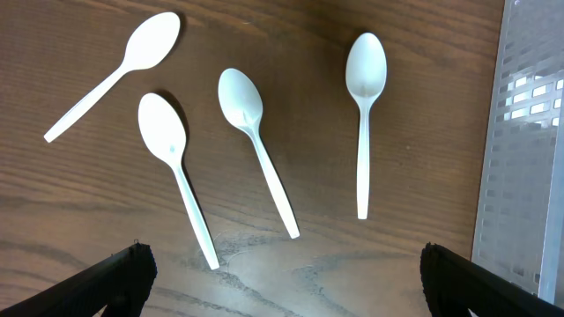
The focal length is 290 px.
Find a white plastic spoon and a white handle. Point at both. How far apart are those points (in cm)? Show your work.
White plastic spoon: pixel (367, 70), depth: about 26.0 cm
White handle: pixel (195, 214), depth: about 26.3 cm
Difference in the image plane: about 20.5 cm
Depth difference = 26.3 - 26.0 = 0.3 cm
Straight-line distance = sqrt(difference in the image plane^2 + depth difference^2) = sqrt(20.5^2 + 0.3^2) = 20.5 cm
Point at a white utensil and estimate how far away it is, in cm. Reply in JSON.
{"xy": [155, 34], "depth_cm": 26.0}
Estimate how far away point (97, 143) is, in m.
0.266
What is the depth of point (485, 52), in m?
0.274
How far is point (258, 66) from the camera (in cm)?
27.1
